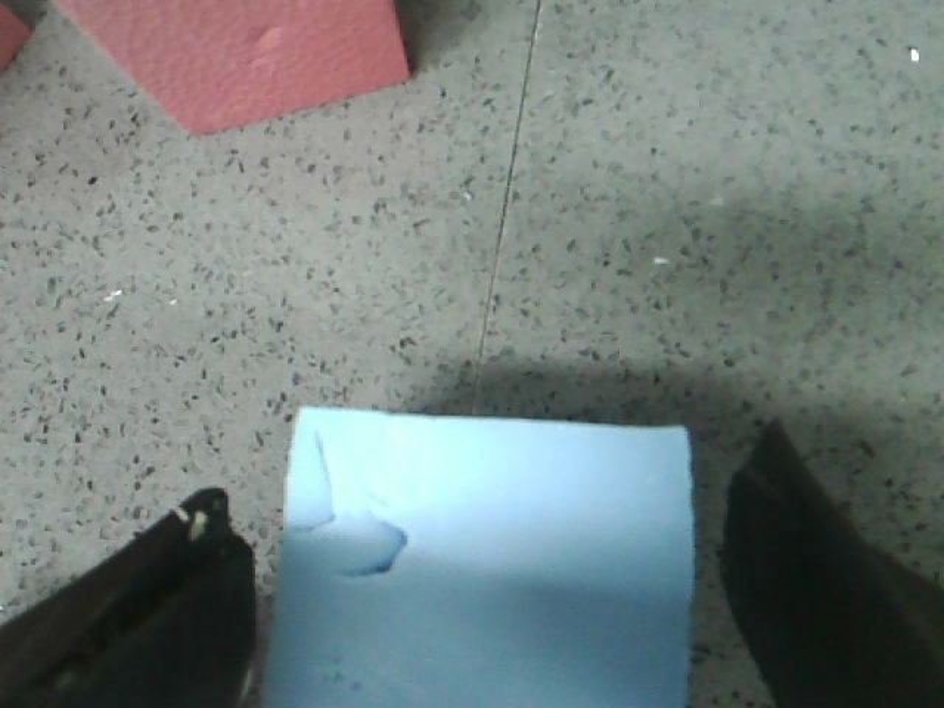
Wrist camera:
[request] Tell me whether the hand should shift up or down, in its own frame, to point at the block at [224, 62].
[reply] Go up.
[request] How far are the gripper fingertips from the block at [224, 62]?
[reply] About 4.8in straight-line.
